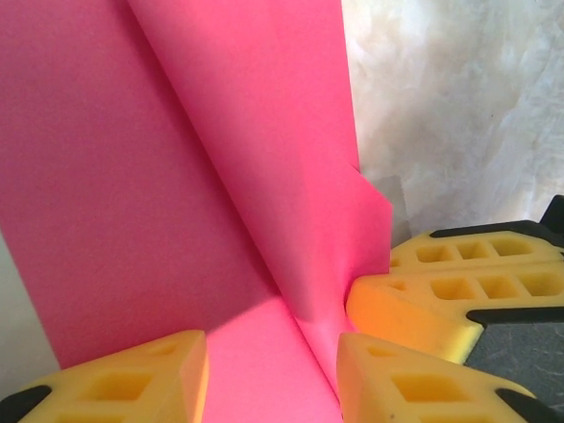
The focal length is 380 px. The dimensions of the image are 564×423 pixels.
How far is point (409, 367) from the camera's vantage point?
0.072 m

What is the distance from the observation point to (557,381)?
0.091 metres

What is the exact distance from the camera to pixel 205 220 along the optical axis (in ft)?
0.285

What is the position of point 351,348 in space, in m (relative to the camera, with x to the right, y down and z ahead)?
(0.015, 0.029, 0.081)

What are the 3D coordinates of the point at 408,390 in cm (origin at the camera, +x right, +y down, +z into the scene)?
(2.4, 3.4, 7.2)

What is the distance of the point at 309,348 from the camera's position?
0.122 metres

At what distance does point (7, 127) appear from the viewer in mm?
58

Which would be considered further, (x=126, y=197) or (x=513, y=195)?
(x=513, y=195)

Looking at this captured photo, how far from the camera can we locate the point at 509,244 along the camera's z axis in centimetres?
12.0

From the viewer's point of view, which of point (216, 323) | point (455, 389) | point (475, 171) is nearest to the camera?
point (455, 389)

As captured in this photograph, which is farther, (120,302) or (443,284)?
(443,284)

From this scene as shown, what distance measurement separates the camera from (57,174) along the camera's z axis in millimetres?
64

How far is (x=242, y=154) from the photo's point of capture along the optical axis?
3.29 inches

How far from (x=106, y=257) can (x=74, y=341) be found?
1.7 cm

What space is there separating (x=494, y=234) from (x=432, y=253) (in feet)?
0.068

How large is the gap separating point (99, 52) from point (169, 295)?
2.02 inches

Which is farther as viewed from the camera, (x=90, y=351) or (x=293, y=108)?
(x=293, y=108)

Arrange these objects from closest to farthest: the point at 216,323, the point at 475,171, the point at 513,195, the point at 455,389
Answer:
the point at 455,389 → the point at 216,323 → the point at 475,171 → the point at 513,195

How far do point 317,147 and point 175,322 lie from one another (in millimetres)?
59

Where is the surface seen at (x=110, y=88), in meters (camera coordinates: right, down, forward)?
(-0.032, -0.022, 0.068)

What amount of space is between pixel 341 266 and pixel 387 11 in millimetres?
81

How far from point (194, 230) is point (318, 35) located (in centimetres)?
6.1

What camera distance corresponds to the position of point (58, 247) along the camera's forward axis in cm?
6.7
